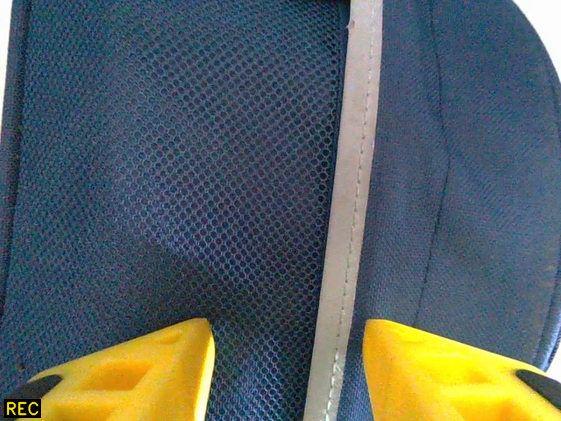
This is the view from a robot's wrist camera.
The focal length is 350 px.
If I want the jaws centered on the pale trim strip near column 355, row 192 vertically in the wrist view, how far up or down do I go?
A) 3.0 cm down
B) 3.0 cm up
B
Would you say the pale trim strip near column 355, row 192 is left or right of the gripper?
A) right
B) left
A
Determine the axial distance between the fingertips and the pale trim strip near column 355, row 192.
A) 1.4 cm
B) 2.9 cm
B
